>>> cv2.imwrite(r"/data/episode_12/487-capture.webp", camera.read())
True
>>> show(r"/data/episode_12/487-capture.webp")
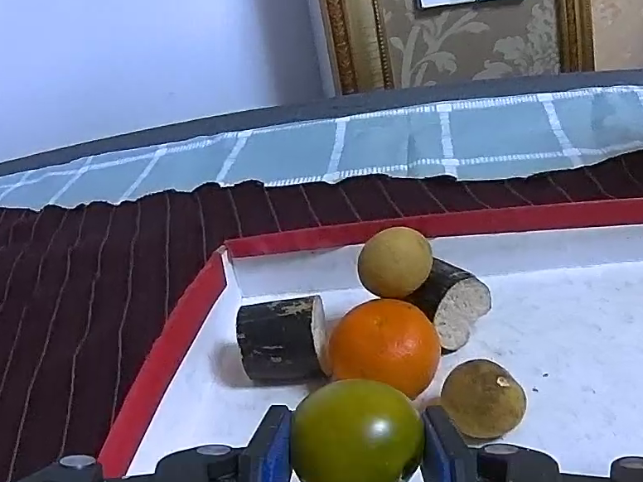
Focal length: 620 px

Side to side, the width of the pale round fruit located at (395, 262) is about 3.1 centimeters.
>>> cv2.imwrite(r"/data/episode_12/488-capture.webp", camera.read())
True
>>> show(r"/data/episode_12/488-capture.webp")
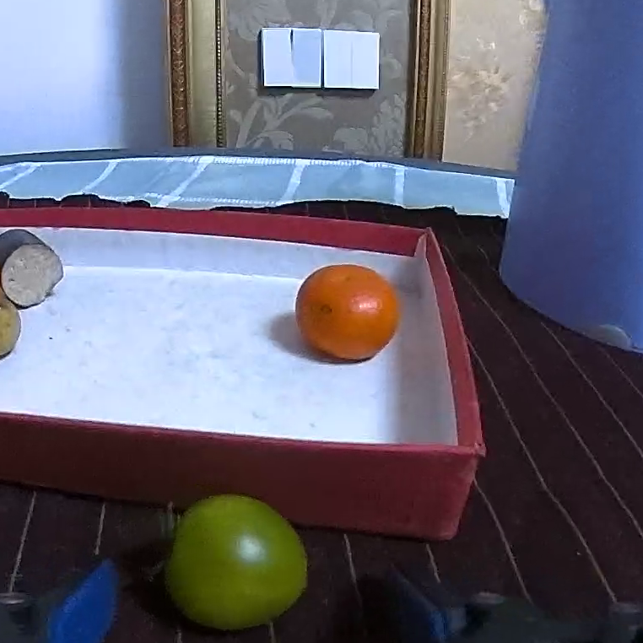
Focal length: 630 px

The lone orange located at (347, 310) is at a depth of 24.4 centimeters.
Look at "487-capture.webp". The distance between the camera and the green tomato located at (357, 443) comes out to 13.4 centimeters.
